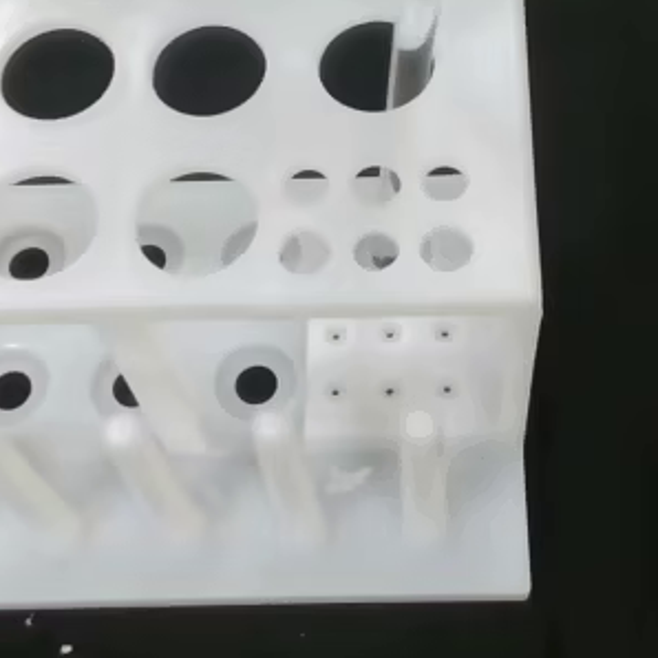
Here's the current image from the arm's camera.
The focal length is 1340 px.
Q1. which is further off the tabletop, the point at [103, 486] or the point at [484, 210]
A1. The point at [484, 210]

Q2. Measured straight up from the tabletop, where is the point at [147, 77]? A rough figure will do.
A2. Approximately 9 centimetres

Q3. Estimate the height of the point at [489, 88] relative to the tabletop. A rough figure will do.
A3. Approximately 9 centimetres

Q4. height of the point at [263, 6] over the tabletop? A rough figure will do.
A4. Approximately 9 centimetres

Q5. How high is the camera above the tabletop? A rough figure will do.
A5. Approximately 30 centimetres

